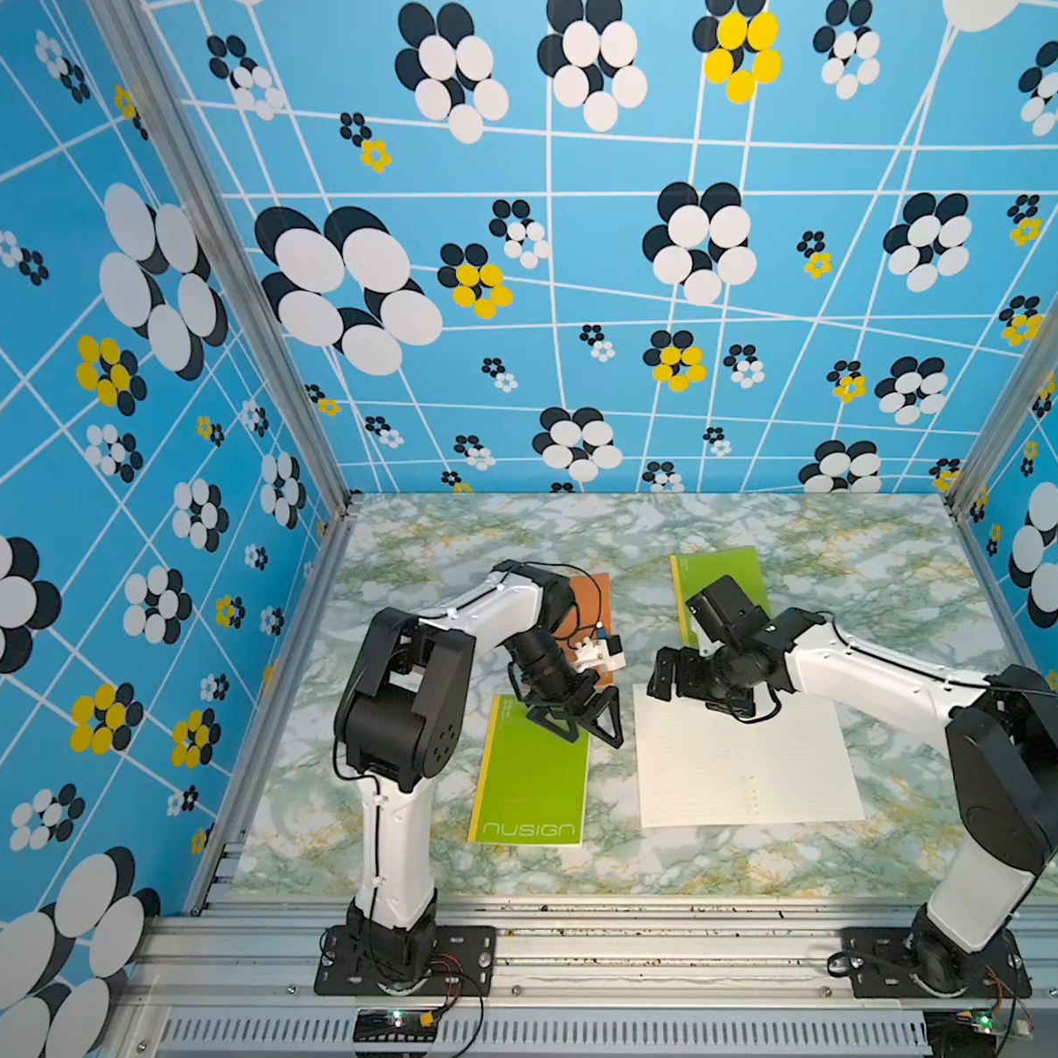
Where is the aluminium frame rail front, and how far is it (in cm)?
(321, 980), 73.8 cm
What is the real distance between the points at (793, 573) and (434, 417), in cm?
68.3
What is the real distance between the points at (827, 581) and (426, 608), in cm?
67.8
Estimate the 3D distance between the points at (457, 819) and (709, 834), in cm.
33.3
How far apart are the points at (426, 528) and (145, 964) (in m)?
0.715
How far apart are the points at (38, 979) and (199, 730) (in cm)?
29.9
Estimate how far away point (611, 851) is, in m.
0.836
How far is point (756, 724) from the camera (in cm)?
74.3
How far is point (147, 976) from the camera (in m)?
0.767
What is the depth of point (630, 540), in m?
1.163
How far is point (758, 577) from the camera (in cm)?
109.6
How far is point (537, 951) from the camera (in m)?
0.768
